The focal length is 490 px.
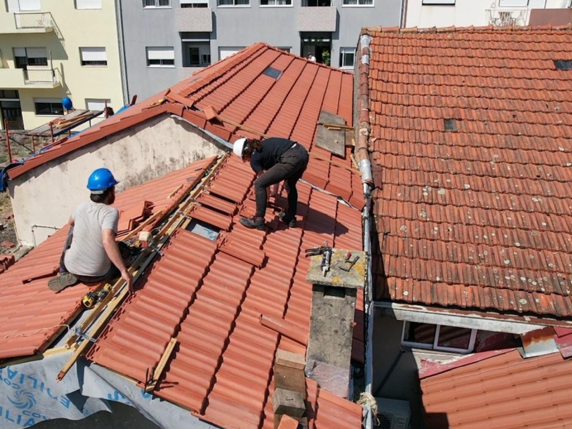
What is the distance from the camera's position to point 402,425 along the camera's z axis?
26.7 ft

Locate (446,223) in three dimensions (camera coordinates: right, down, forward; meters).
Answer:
(2.61, 0.13, 8.36)

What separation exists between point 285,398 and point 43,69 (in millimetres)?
32494

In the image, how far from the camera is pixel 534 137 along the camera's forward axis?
9.58 m

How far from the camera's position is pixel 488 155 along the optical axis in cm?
932

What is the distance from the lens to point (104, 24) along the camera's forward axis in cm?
2951

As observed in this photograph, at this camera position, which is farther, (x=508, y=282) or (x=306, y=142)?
(x=306, y=142)

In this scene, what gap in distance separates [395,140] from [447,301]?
3.45 m

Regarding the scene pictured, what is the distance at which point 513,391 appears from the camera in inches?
285

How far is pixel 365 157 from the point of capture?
900 cm

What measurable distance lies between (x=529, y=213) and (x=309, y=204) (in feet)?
12.0

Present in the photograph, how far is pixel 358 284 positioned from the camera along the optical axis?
4.39 metres

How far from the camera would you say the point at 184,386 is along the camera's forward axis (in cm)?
440

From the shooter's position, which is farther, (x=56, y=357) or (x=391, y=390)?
(x=391, y=390)

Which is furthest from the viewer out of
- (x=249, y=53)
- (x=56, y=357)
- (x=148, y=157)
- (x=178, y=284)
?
(x=249, y=53)

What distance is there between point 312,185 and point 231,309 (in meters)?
3.56

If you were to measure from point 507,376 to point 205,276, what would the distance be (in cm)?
475

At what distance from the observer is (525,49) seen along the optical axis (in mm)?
11436

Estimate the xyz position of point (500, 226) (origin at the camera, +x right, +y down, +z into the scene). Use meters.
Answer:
(3.44, 0.18, 8.33)

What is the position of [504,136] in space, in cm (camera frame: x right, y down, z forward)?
(409, -149, 963)

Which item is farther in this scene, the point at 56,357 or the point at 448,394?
the point at 448,394

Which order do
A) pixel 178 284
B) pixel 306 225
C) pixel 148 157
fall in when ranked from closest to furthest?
pixel 178 284
pixel 306 225
pixel 148 157

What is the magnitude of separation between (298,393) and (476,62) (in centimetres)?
937
